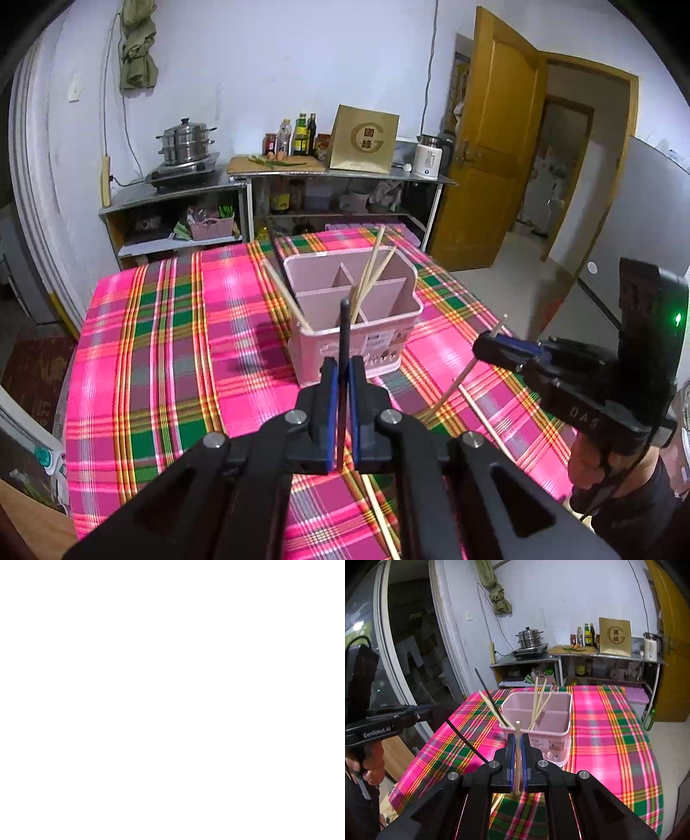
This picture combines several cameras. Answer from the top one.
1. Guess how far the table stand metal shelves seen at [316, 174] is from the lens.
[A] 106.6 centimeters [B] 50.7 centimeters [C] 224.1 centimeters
[A] 106.6 centimeters
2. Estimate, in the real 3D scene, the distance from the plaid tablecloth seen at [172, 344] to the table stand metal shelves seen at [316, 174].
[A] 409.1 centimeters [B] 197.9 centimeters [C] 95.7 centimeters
[C] 95.7 centimeters
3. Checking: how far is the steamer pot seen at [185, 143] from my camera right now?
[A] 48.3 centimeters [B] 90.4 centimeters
[B] 90.4 centimeters
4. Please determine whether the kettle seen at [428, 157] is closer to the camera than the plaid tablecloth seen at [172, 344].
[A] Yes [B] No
[B] No
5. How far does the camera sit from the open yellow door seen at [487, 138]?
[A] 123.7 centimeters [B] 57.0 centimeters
[A] 123.7 centimeters
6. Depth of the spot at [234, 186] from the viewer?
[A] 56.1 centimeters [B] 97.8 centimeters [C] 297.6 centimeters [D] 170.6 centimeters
[B] 97.8 centimeters
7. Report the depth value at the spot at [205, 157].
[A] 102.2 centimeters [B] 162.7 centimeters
[A] 102.2 centimeters
